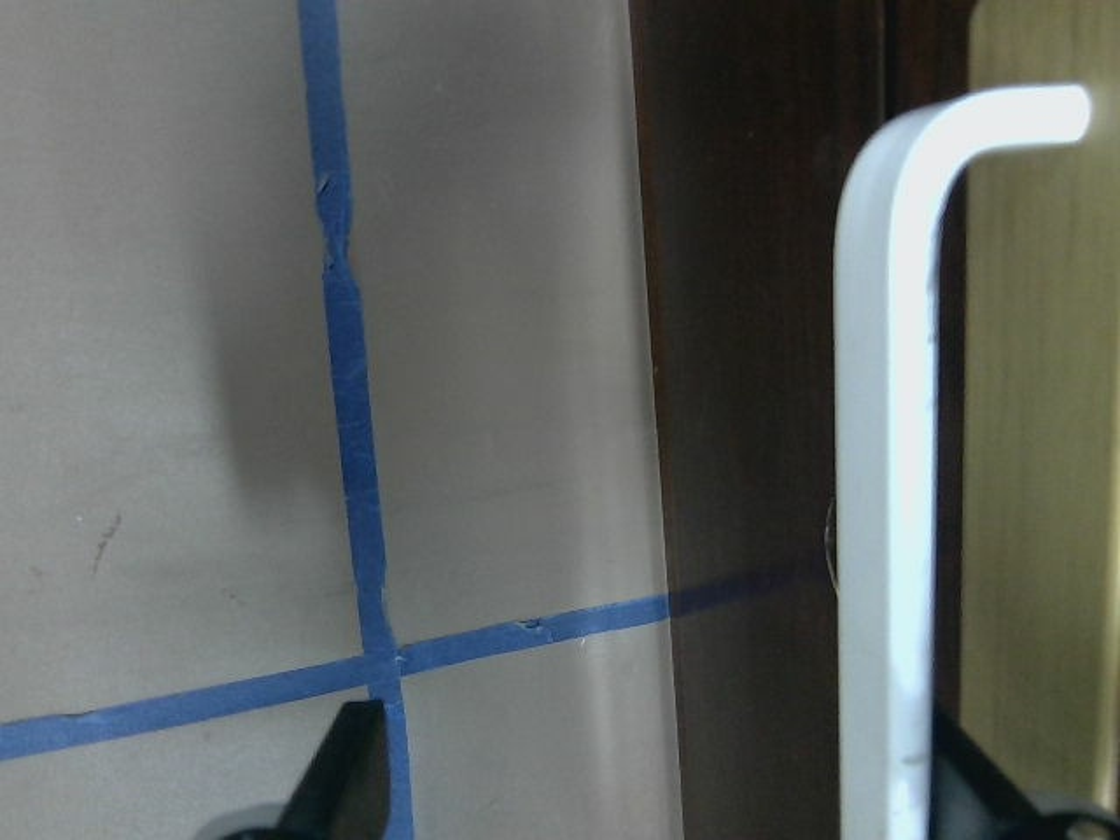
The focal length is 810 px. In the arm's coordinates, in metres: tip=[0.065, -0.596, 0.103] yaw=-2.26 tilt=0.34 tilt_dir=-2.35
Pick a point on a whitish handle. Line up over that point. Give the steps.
Whitish handle: pixel (891, 473)
Going straight down, the gripper lands at: (493, 558)
Gap right in the picture ~ 0.029 m
Gap up in the picture ~ 0.053 m
Picture right, in the arm's axes = (cos(yaw), sin(yaw)) = (cos(-2.26), sin(-2.26)) = (-0.636, -0.772)
Picture up, in the arm's axes = (-sin(yaw), cos(yaw)) = (0.772, -0.636)
Move = gap right * picture right + gap up * picture up = 0.029 * (-0.636, -0.772) + 0.053 * (0.772, -0.636) = (0.022, -0.056) m
New position = tip + move = (0.065, -0.596) + (0.022, -0.056) = (0.087, -0.652) m
Length of the move = sqrt(0.022**2 + (-0.056)**2) = 0.060 m
Already lined up (within 0.02 m)? 0.060 >= 0.02, so no
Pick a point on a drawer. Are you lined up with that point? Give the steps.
Drawer: pixel (770, 349)
Going straight down, the gripper lands at: (493, 558)
Gap right in the picture ~ 0.054 m
Gap up in the picture ~ 0.069 m
Picture right, in the arm's axes = (cos(yaw), sin(yaw)) = (cos(-2.26), sin(-2.26)) = (-0.636, -0.772)
Picture up, in the arm's axes = (-sin(yaw), cos(yaw)) = (0.772, -0.636)
Move = gap right * picture right + gap up * picture up = 0.054 * (-0.636, -0.772) + 0.069 * (0.772, -0.636) = (0.019, -0.086) m
New position = tip + move = (0.065, -0.596) + (0.019, -0.086) = (0.084, -0.682) m
Length of the move = sqrt(0.019**2 + (-0.086)**2) = 0.088 m
Lined up (within 0.02 m)? 0.088 >= 0.02, so no
